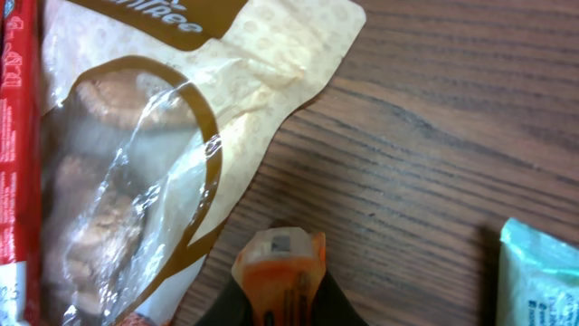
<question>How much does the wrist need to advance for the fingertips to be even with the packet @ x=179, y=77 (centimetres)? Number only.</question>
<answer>3</answer>
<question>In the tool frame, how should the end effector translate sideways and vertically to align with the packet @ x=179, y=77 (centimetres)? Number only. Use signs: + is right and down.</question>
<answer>-4, -6</answer>
